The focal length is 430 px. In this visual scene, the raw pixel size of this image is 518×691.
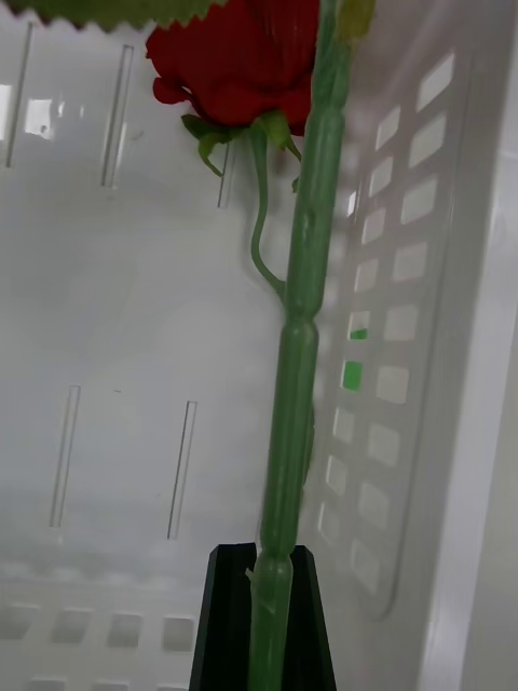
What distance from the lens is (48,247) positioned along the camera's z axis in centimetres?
21.9

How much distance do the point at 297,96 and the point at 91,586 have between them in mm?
262

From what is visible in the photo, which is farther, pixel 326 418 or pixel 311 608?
pixel 326 418

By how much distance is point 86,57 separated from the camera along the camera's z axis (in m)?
0.219

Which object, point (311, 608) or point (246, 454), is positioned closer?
point (311, 608)

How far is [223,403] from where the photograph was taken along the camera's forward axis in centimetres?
22.6

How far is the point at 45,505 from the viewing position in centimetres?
21.7

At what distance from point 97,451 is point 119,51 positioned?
0.692ft

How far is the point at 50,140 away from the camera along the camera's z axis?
0.715ft

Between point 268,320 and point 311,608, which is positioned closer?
point 311,608

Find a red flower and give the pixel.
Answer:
(232,61)

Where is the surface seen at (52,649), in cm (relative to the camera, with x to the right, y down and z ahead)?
(-9.1, 13.7, 19.0)

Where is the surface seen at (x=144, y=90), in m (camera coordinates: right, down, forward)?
(-0.058, -0.136, 0.223)

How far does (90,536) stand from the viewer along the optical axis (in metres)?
0.219

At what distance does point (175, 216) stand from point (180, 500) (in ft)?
0.493

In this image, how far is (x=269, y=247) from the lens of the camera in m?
0.228

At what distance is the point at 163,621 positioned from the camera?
215 mm

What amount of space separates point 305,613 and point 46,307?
7.64 inches
